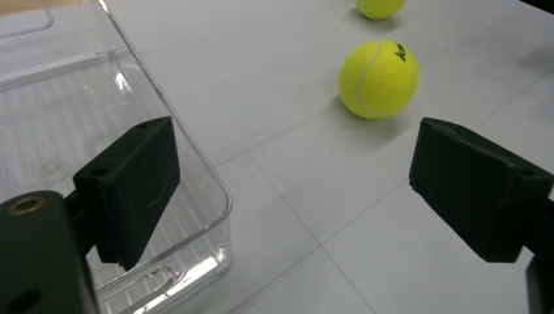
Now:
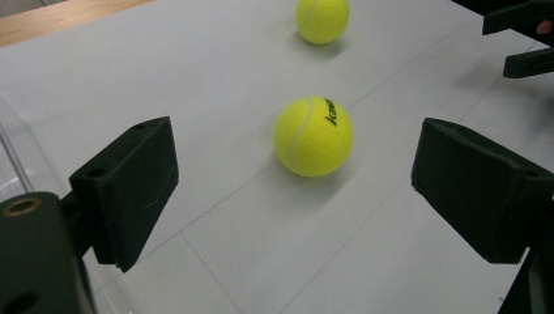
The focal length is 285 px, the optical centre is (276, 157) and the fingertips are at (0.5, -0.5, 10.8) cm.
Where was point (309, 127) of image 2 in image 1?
[380, 59]
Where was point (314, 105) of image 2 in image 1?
[383, 43]
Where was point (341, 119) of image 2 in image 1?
[409, 58]
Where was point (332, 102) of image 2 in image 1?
[401, 45]
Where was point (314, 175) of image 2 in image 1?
[376, 116]
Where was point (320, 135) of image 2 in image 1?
[390, 67]
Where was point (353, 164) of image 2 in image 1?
[411, 117]
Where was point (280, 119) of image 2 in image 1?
[348, 57]
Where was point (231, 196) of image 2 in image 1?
[295, 129]
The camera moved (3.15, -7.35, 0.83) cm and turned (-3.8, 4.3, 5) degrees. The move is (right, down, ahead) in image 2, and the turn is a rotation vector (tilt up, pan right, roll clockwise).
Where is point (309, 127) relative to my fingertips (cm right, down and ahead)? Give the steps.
In image 1: (380, 59)
Lens distortion: small
Without the rotation = (380, 59) rotated by (3.8, -4.3, -5) degrees = (349, 32)
Shift in y = 32 - 127 = -95 px
Pixels from centre = 32 - 157 = -125 px
Depth = (focal length * move down - pixels from centre * move ahead) / shift = (285 * (-7.35) - (-125) * 0.83) / (-95) = (-2094.75 - (-103.75)) / (-95) = -1991 / (-95) = 21.0 cm
Right of the camera = (x - centre x) * depth / focal length = (309 - 276) * 21.0 / 285 = 2.4 cm
Down from the camera = (y - centre y) * depth / focal length = (127 - 157) * 21.0 / 285 = -2.2 cm
Offset = (right, down, depth) - fingertips = (2.4, -2.2, 21.0) - (0.5, -0.5, 10.8) = (1.9, -1.7, 10.2) cm
Is that point where the fingertips would close? no
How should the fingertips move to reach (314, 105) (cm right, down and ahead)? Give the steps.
In image 1: (383, 43)
Lens distortion: small
Without the rotation = (383, 43) rotated by (3.8, -4.3, -5) degrees = (351, 15)
Shift in y = 15 - 105 = -90 px
Pixels from centre = 15 - 157 = -142 px
Depth = (focal length * move down - pixels from centre * move ahead) / shift = (285 * (-7.35) - (-142) * 0.83) / (-90) = (-2094.75 - (-117.86)) / (-90) = -1976.89 / (-90) = 22.0 cm
Right of the camera = (x - centre x) * depth / focal length = (314 - 276) * 22.0 / 285 = 2.9 cm
Down from the camera = (y - centre y) * depth / focal length = (105 - 157) * 22.0 / 285 = -4.0 cm
Offset = (right, down, depth) - fingertips = (2.9, -4.0, 22.0) - (0.5, -0.5, 10.8) = (2.4, -3.5, 11.2) cm
Is that point where the fingertips would close? no
